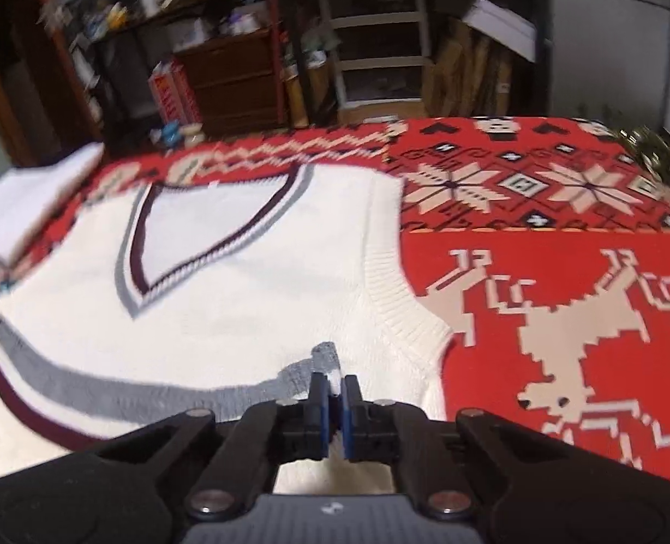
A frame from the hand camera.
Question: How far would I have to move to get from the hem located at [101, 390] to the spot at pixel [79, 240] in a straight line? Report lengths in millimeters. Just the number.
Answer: 230

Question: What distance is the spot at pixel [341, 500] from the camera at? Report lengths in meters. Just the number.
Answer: 0.055

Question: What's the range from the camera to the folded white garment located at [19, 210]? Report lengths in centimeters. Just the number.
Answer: 42.4

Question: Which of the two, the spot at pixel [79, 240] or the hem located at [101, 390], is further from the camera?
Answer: spot at pixel [79, 240]

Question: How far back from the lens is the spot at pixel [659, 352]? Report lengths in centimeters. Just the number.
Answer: 17.6

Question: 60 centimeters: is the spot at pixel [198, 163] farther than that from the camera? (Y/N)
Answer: N

